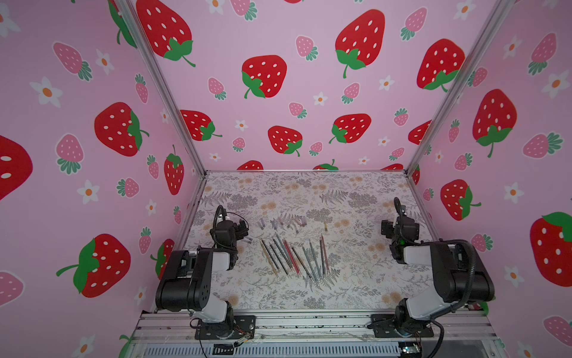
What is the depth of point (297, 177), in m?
1.219
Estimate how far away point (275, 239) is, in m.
0.974
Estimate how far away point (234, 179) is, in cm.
120.6
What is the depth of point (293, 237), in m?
0.984
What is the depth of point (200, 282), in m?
0.464
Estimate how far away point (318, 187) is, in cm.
117.4
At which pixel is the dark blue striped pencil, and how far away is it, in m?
(270, 244), 0.958 m
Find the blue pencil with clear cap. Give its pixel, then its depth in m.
(289, 259), 0.910 m
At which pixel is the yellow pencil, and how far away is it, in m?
(264, 247), 0.949 m
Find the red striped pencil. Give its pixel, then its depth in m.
(297, 267), 0.890 m
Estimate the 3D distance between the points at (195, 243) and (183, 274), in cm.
48.0
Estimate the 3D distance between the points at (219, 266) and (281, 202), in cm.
53.1
